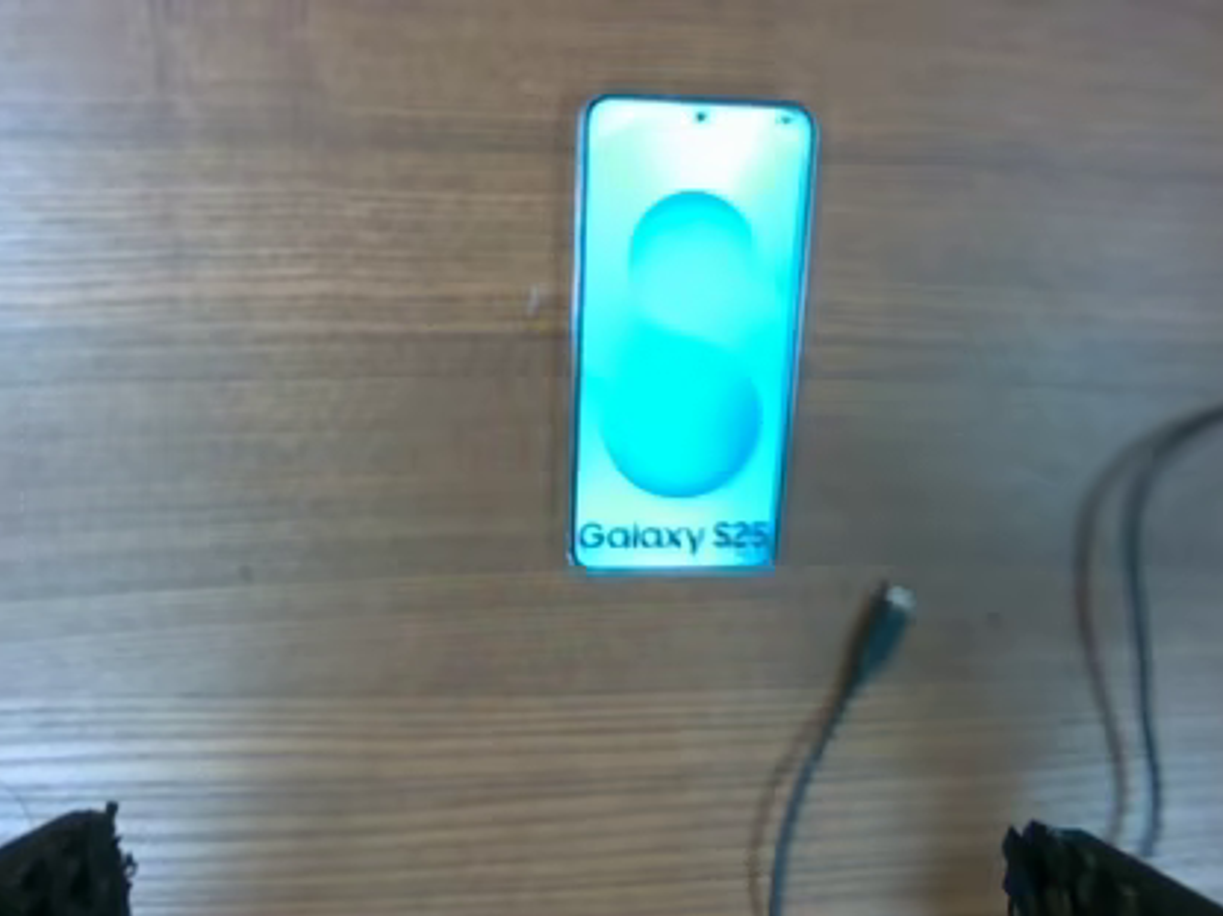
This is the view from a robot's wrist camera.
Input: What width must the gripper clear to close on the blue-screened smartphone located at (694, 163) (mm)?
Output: 71 millimetres.
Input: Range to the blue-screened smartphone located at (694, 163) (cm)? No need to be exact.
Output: 29 centimetres.
